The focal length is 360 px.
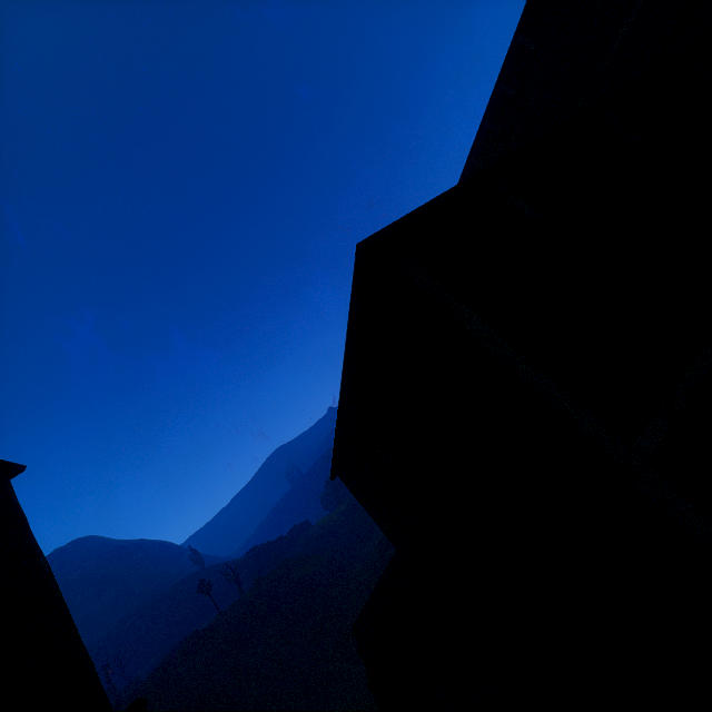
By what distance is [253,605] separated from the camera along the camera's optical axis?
2725 centimetres

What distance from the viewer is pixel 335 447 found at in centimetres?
762

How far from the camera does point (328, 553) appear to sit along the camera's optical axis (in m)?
38.2

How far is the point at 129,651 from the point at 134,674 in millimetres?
6169

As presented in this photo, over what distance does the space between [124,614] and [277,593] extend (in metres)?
39.6

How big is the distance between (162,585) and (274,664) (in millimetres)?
46436

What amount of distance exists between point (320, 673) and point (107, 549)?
68.5m

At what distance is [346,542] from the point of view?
40.7 m

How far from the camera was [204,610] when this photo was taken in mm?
45188

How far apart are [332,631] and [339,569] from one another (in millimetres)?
8779

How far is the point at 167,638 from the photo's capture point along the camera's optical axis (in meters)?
42.2

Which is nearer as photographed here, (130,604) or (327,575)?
(327,575)

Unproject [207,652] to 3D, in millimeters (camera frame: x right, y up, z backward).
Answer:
(-9563, -19090, -22922)

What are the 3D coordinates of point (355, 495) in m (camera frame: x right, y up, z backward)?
(-0.02, -4.40, -11.21)

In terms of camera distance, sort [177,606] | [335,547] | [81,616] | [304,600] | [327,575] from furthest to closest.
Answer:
[81,616]
[177,606]
[335,547]
[327,575]
[304,600]

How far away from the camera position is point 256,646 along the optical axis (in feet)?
73.1

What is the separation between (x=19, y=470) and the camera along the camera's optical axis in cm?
739

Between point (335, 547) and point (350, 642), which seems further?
point (335, 547)

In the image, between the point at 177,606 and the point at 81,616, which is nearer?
the point at 177,606

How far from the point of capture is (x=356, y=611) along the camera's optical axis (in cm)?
2188

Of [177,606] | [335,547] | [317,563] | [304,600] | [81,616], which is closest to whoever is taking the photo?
[304,600]

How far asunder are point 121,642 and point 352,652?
3894 cm

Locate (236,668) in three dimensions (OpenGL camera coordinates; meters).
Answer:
(-6.94, -18.11, -20.66)
